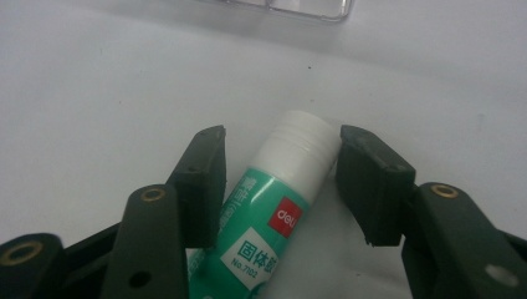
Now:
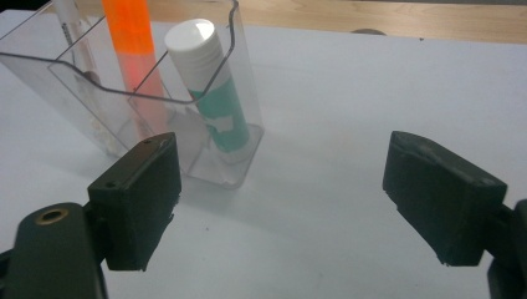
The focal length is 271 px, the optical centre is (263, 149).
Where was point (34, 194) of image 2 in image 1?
[54, 36]
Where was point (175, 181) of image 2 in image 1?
on the gripper
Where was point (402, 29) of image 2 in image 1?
out of view
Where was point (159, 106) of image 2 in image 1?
out of view
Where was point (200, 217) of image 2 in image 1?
[297, 55]
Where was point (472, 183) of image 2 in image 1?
on the gripper
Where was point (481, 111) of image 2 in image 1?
out of view
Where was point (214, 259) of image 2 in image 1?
[327, 101]
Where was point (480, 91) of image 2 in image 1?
out of view
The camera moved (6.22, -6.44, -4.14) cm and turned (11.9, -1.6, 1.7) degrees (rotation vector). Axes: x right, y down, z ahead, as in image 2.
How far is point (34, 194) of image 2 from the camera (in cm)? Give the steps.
Match in image 1: (54, 36)
Lens distortion: small
Without the rotation = (54, 36) rotated by (-11.9, 1.6, -1.7) degrees = (75, 105)
Shift in y = 105 - 194 = -89 px
Pixels from centre = 105 - 149 = -44 px
Depth = (focal length * move down - pixels from centre * move ahead) / shift = (271 * (-6.44) - (-44) * (-4.14)) / (-89) = (-1745.24 - 182.16) / (-89) = -1927.4 / (-89) = 21.7 cm
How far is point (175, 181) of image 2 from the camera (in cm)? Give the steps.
Match in image 1: it moves with the camera, so can't triangulate
Estimated depth: about 9.4 cm
